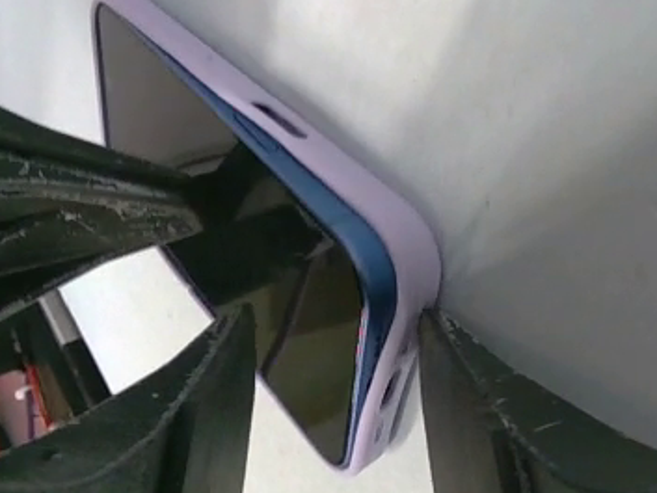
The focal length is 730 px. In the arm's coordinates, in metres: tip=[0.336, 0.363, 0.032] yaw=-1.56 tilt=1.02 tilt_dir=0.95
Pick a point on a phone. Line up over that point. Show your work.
Phone: at (334, 259)
Spot straight below the gripper: (347, 295)
Error right in the picture: about -0.005 m
Error up in the picture: about 0.006 m
Picture right, in the arm's axes = (cos(yaw), sin(yaw)) = (cos(-1.56), sin(-1.56)) = (0.011, -1.000)
Picture up, in the arm's axes = (-sin(yaw), cos(yaw)) = (1.000, 0.011)
Move = error right * picture right + error up * picture up = -0.005 * (0.011, -1.000) + 0.006 * (1.000, 0.011) = (0.006, 0.005) m
Target = tip + move = (0.336, 0.363) + (0.006, 0.005) = (0.342, 0.368) m
Length of the move = sqrt(0.006^2 + 0.005^2) = 0.008 m
Already lined up (within 0.02 m)? 0.008 < 0.02, so yes
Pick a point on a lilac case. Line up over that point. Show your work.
Lilac case: at (388, 213)
Spot straight below the gripper: (347, 295)
Error right in the picture: about 0.003 m
Error up in the picture: about 0.017 m
Picture right, in the arm's axes = (cos(yaw), sin(yaw)) = (cos(-1.56), sin(-1.56)) = (0.011, -1.000)
Picture up, in the arm's axes = (-sin(yaw), cos(yaw)) = (1.000, 0.011)
Move = error right * picture right + error up * picture up = 0.003 * (0.011, -1.000) + 0.017 * (1.000, 0.011) = (0.017, -0.003) m
Target = tip + move = (0.336, 0.363) + (0.017, -0.003) = (0.353, 0.360) m
Length of the move = sqrt(0.017^2 + (-0.003)^2) = 0.017 m
Already lined up (within 0.02 m)? 0.017 < 0.02, so yes
